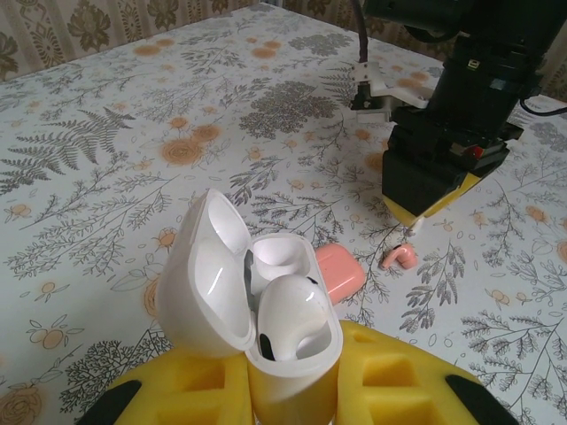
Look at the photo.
A crop window is centered on the docked white earbud at [294, 307]. To re-center it on the pinkish-red earbud at [404, 252], which way should it slide, left or right? Format: JSON
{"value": "right"}

If pixel size alone were used to judge real size, would that method overestimate or underestimate the pinkish-red earbud at [404, 252] relative to the docked white earbud at [294, 307]? Format: JSON
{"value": "underestimate"}

